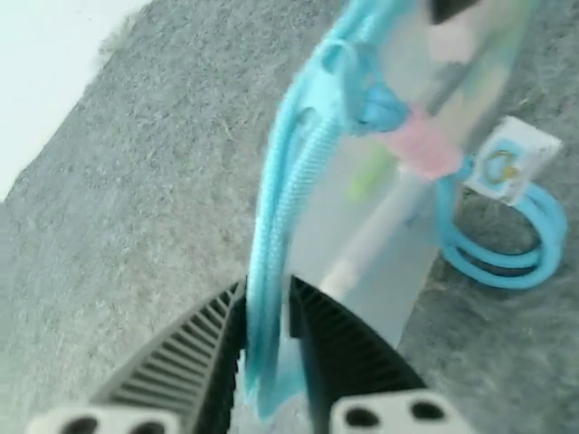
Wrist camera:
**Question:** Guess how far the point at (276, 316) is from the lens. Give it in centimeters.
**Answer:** 12.0 centimeters.

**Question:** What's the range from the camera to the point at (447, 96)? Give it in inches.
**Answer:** 6.8 inches.

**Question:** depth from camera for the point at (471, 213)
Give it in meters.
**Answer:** 0.179 meters.

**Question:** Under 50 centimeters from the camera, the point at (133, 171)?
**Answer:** Yes.

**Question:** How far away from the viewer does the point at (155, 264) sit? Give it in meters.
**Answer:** 0.253 meters.

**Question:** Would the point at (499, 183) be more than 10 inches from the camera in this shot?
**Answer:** No.

